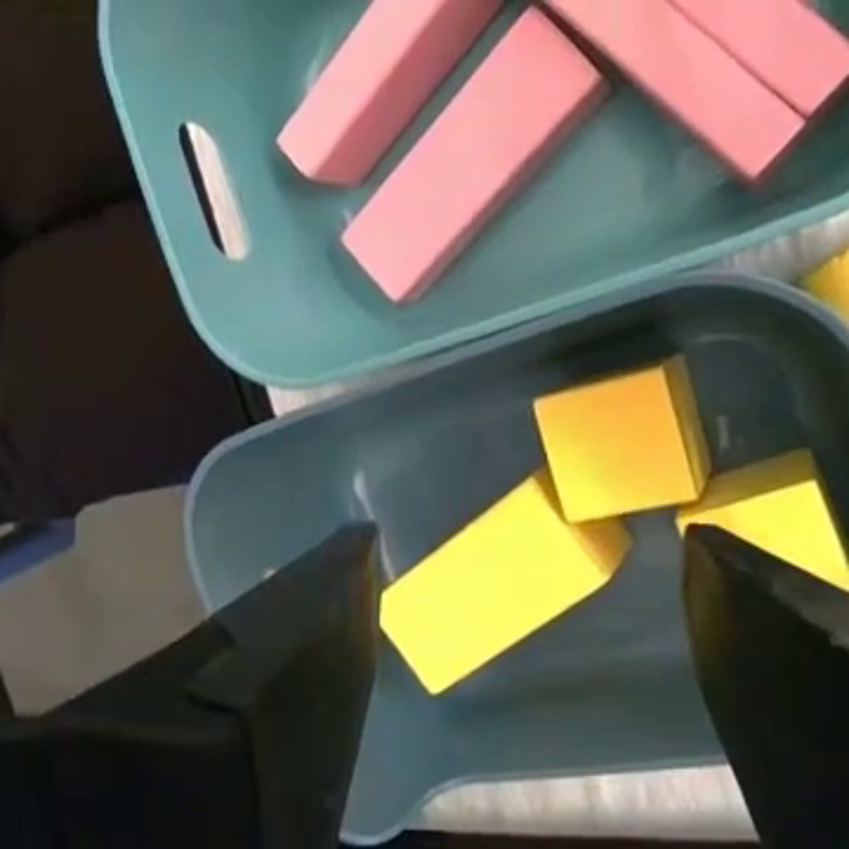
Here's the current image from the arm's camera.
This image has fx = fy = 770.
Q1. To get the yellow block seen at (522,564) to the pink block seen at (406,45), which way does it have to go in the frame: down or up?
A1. up

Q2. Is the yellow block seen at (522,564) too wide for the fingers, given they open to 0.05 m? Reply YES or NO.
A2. NO

